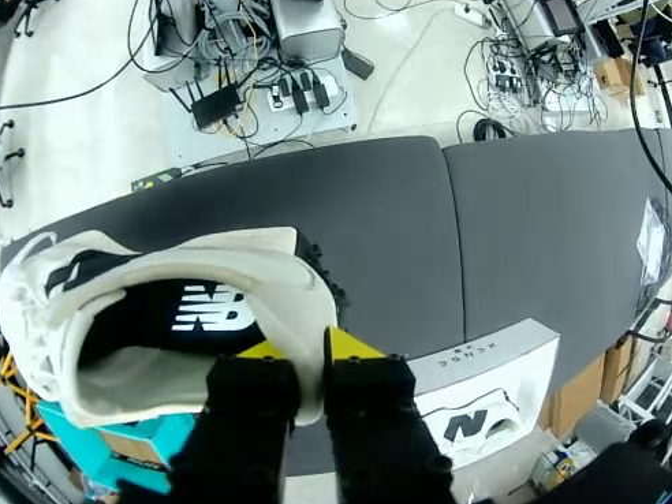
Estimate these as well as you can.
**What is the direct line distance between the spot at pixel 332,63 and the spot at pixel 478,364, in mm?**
1130 millimetres

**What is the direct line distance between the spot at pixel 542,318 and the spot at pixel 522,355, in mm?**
183 millimetres

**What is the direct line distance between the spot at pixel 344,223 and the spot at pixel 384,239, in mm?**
70 millimetres

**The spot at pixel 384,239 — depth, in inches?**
18.2 inches

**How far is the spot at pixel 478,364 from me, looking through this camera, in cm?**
43.3 centimetres

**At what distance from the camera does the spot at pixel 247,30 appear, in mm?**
871 millimetres

